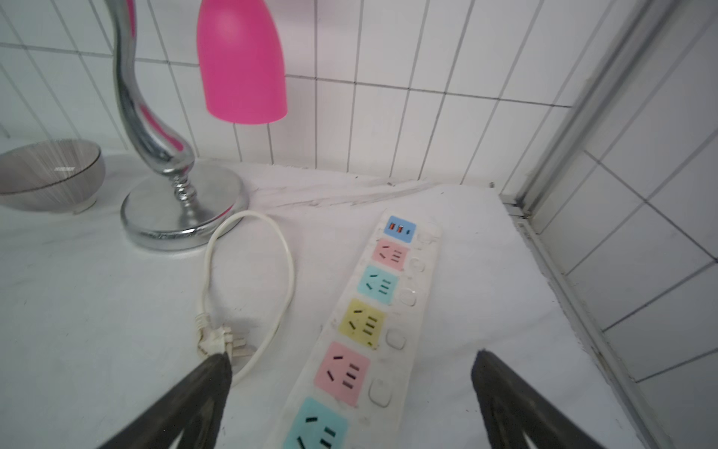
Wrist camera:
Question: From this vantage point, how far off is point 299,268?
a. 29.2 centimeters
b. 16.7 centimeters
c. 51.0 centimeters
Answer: a. 29.2 centimeters

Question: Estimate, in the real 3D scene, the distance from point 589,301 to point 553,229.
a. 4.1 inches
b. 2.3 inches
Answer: a. 4.1 inches

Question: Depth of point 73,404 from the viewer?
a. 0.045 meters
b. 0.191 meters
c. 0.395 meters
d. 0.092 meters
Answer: b. 0.191 meters

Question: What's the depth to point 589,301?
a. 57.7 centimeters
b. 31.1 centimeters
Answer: b. 31.1 centimeters

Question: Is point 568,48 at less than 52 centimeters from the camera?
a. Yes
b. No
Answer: a. Yes

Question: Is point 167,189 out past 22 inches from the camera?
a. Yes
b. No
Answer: b. No

